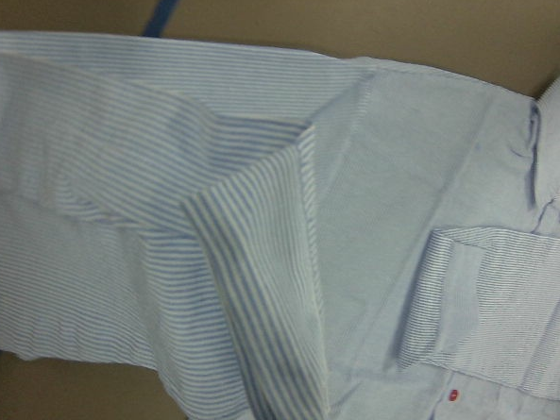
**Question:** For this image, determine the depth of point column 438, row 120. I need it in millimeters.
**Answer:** It's about 357 mm away.

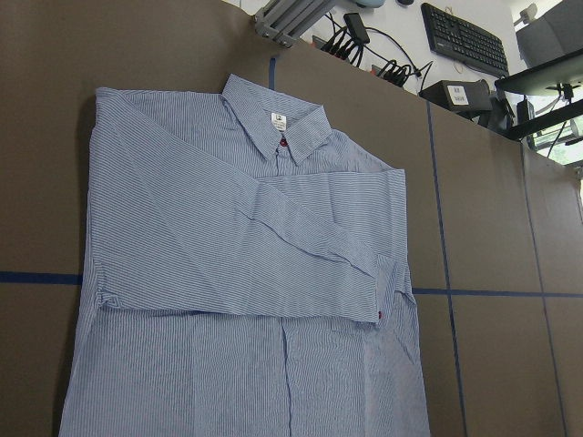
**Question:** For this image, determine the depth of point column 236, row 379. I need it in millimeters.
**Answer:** It's about 492 mm away.

